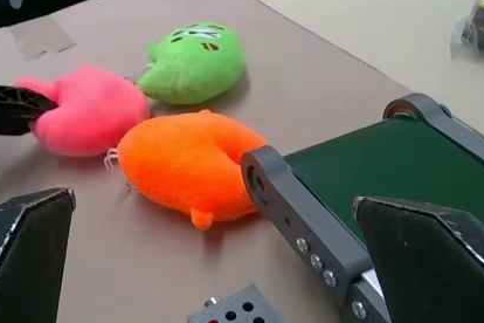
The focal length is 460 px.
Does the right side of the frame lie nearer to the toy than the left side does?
no
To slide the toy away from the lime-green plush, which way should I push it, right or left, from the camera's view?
left
